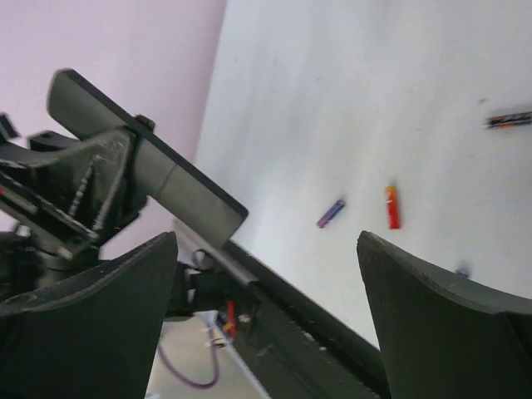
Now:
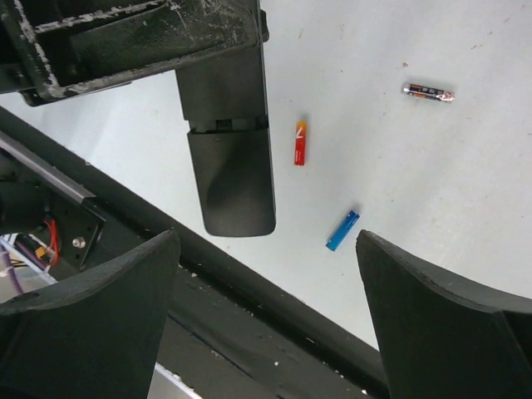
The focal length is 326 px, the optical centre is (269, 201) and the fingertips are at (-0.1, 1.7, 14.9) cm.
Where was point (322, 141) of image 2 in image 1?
[414, 201]
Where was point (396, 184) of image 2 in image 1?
[507, 233]
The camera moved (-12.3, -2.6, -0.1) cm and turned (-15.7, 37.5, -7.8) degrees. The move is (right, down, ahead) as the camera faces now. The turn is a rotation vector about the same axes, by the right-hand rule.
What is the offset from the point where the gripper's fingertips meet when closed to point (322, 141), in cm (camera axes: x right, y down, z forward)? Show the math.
Match in image 1: (414, 201)
Lens distortion: small
With the camera's turn undone = (414, 201) rotated by (15.7, -37.5, 7.8) degrees = (196, 114)
Parallax in x = 196 − 322 = -126 px
Pixels from centre = 196 − 269 = -73 px
Depth = (focal length × move right − pixels from centre × move ahead) ÷ parallax = (326 × (-12.3) − (-73) × (-0.1)) ÷ (-126) = (-4009.8 − 7.3) ÷ (-126) = -4017.1 ÷ (-126) = 31.9 cm
Right of the camera = (x − centre x) × depth ÷ focal length = (322 − 269) × 31.9 ÷ 326 = 5.2 cm
Down from the camera = (y − centre y) × depth ÷ focal length = (141 − 201) × 31.9 ÷ 326 = -5.9 cm
Offset = (right, down, depth) − fingertips = (5.2, -5.9, 31.9) − (-0.1, 1.7, 14.9) = (5.3, -7.6, 17.0) cm
Between the fingers? no
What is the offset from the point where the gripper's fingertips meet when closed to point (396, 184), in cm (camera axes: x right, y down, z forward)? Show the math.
Match in image 1: (507, 233)
Lens distortion: small
With the camera's turn undone = (507, 233) rotated by (15.7, -37.5, 7.8) degrees = (262, 156)
Parallax in x = 262 − 396 = -134 px
Pixels from centre = 262 − 269 = -7 px
Depth = (focal length × move right − pixels from centre × move ahead) ÷ parallax = (326 × (-12.3) − (-7) × (-0.1)) ÷ (-134) = (-4009.8 − 0.7) ÷ (-134) = -4010.5 ÷ (-134) = 29.9 cm
Right of the camera = (x − centre x) × depth ÷ focal length = (396 − 269) × 29.9 ÷ 326 = 11.6 cm
Down from the camera = (y − centre y) × depth ÷ focal length = (184 − 201) × 29.9 ÷ 326 = -1.6 cm
Offset = (right, down, depth) − fingertips = (11.6, -1.6, 29.9) − (-0.1, 1.7, 14.9) = (11.7, -3.3, 15.0) cm
Between the fingers? no
